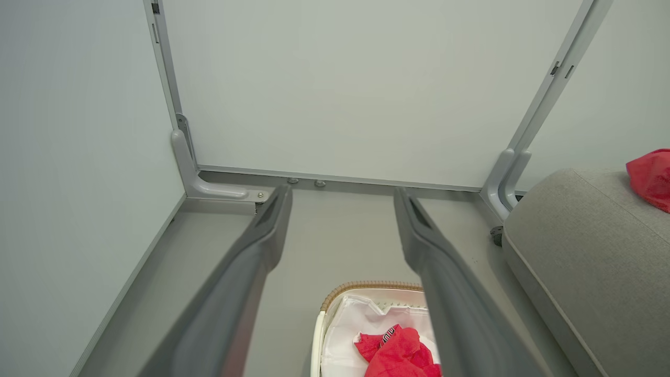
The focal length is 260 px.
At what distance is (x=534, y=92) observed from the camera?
69.8 cm

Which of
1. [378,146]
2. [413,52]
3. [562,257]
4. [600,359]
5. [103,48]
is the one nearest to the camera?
[103,48]

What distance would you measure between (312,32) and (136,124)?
410 millimetres

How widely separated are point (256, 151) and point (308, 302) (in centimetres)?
44.1

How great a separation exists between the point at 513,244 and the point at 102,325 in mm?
850

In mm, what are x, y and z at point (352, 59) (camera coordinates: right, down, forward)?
(42, -296, 621)

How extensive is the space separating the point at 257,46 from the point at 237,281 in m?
0.644

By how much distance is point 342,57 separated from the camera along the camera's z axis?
2.024 feet

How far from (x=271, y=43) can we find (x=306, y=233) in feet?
1.609

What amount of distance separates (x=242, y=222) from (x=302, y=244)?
185 mm

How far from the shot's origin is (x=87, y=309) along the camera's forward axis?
0.358 metres

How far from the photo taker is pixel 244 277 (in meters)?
0.068

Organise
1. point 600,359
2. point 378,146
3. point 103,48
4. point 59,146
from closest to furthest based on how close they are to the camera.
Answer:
point 59,146 → point 103,48 → point 600,359 → point 378,146

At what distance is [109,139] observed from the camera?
383 millimetres

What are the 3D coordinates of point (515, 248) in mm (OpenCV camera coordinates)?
(437, 167, 607)

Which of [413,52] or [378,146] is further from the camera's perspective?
[378,146]

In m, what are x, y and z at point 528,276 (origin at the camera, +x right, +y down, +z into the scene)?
(0.446, 0.222, 0.572)

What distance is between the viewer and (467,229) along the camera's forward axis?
0.816 meters

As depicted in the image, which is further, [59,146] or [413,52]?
[413,52]

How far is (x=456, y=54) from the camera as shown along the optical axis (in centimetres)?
62.8

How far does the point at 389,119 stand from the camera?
0.718m

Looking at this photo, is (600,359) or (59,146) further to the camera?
(600,359)

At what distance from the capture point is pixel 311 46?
599 mm
